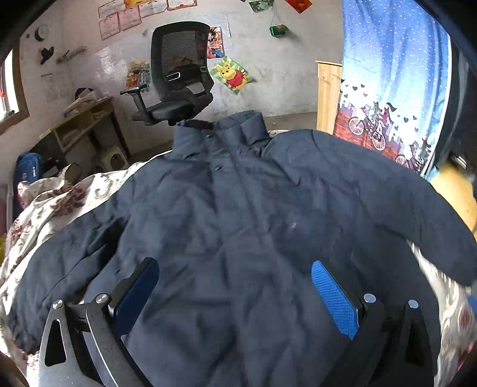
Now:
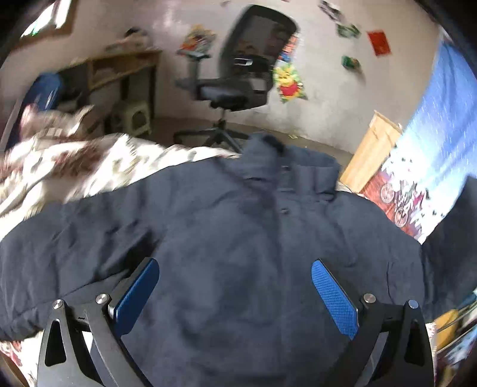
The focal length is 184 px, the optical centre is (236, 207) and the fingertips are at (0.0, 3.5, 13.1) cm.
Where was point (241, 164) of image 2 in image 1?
[176, 150]
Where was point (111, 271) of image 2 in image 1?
[95, 247]
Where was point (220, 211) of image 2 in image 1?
[163, 185]
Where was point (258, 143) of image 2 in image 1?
[182, 128]
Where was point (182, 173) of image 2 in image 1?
[137, 175]
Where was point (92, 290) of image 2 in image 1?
[84, 262]
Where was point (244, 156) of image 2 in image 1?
[175, 143]
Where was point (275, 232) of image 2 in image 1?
[210, 184]
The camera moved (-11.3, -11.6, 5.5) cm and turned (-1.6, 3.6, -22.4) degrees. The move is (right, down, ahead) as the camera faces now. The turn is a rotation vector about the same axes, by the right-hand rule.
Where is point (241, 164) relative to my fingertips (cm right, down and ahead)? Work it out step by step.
Same point in image 1: (176, 150)
Lens distortion: too large to triangulate
Depth by eye ≈ 34.7 cm
Right of the camera ≈ 1.1 cm
Down from the camera ≈ -8.2 cm
Offset = (right, down, depth) − fingertips = (1.1, -8.2, 34.7) − (0.0, 3.5, 13.1) = (1.1, -11.7, 21.6) cm
Between the fingers? no
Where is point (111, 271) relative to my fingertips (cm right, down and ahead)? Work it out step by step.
Same point in image 1: (95, 247)
Lens distortion: too large to triangulate
Depth by eye ≈ 17.5 cm
Right of the camera ≈ -15.1 cm
Down from the camera ≈ 7.8 cm
Offset = (right, down, depth) − fingertips = (-15.1, 7.8, 17.5) − (0.0, 3.5, 13.1) = (-15.1, 4.3, 4.4) cm
Between the fingers? no
